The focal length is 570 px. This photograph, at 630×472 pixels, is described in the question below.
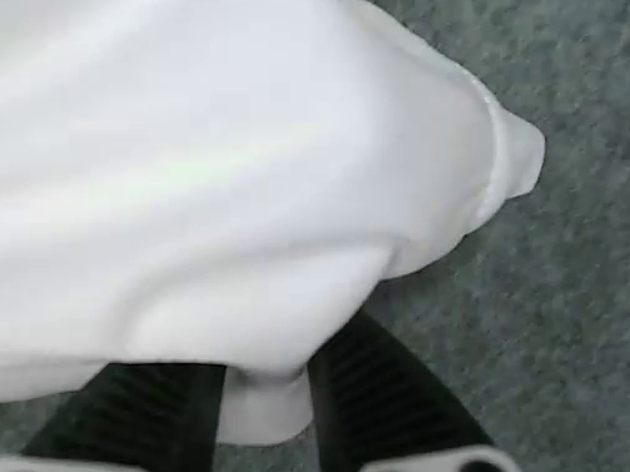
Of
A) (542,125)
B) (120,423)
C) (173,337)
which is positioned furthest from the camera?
(542,125)

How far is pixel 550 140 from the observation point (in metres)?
0.175

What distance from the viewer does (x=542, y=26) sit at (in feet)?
0.550

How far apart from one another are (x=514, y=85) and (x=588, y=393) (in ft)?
0.346

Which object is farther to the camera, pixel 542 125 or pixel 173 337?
pixel 542 125

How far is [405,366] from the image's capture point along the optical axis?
0.102 m

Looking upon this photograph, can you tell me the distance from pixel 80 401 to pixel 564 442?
166 millimetres

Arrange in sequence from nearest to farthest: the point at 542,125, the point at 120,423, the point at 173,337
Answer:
1. the point at 120,423
2. the point at 173,337
3. the point at 542,125

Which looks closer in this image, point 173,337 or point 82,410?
point 82,410

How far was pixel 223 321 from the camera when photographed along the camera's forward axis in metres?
0.114

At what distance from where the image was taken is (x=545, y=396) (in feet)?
0.629

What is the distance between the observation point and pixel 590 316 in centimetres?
18.9

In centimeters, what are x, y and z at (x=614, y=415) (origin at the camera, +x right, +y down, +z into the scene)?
(10.2, 6.1, 19.8)

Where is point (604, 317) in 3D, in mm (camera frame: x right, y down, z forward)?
(95, 27, 190)

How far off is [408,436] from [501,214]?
0.106m

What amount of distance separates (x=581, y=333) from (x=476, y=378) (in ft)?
0.126

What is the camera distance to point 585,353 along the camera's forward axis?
0.192 meters

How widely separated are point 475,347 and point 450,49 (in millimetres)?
92

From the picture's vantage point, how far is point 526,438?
0.193 meters

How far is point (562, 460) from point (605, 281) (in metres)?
0.063

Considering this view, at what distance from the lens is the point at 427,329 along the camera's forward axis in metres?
0.179

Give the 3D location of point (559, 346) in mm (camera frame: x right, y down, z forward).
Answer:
(80, 36, 189)

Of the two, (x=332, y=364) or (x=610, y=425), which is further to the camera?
(x=610, y=425)
